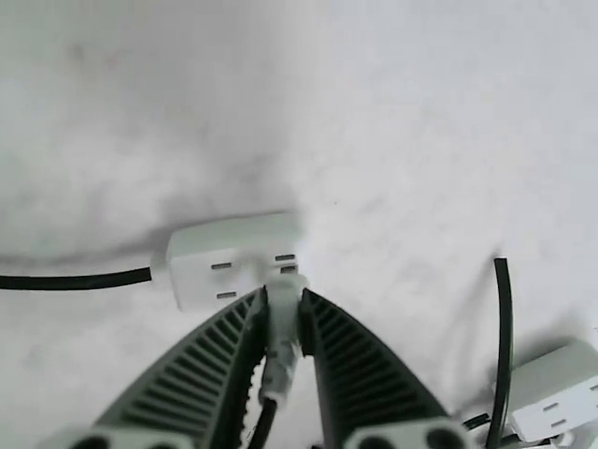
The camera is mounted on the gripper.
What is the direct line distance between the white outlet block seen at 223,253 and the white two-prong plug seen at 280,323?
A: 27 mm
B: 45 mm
B
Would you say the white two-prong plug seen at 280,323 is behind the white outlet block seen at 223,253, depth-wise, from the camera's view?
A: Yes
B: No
B
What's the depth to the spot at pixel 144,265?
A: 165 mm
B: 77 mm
A
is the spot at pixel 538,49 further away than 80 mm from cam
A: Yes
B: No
A
